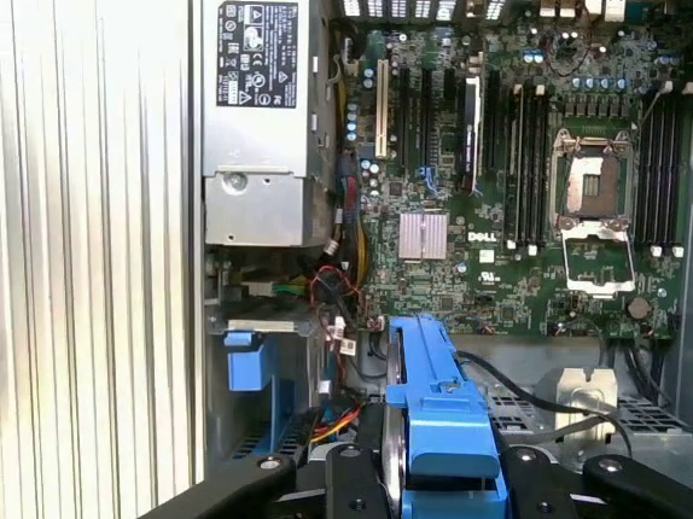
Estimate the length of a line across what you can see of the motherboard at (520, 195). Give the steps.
Physical size ≈ 29.8 cm
Opposite edges: (520, 15), (520, 334)
Size in the image = 334 - 15 = 319 px
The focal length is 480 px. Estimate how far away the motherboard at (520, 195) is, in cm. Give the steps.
Depth = focal length * physical size / size in the image = 480 * 29.8 / 319 = 44.8 cm
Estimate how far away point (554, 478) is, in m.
0.095
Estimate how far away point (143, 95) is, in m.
0.464
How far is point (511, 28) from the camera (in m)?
0.439
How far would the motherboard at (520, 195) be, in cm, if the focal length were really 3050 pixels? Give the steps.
Depth = focal length * physical size / size in the image = 3050 * 29.8 / 319 = 284.9 cm
